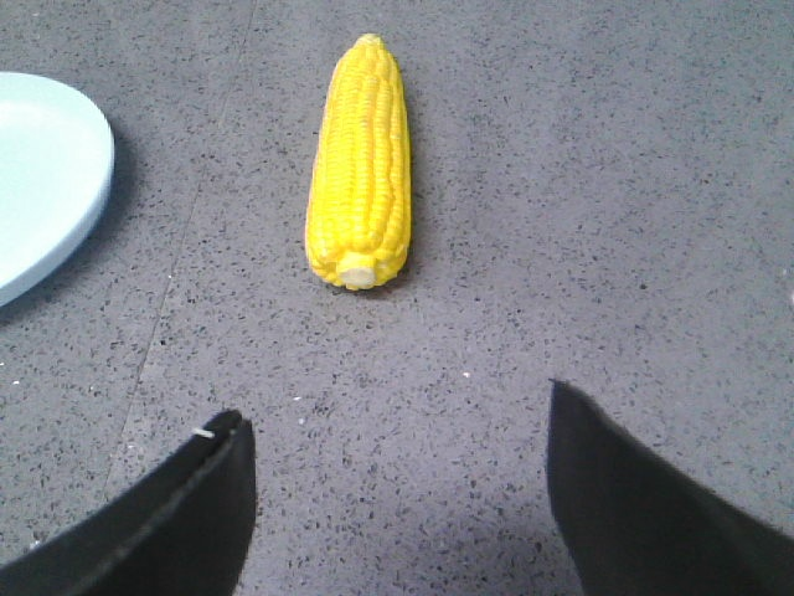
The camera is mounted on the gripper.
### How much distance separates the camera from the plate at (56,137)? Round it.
approximately 36 cm

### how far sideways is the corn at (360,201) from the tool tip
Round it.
left: 2 cm

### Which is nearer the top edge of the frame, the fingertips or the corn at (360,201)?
the corn at (360,201)

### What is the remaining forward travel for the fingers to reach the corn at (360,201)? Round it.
approximately 18 cm

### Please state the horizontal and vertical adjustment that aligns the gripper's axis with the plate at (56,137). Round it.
left: 20 cm and up: 2 cm

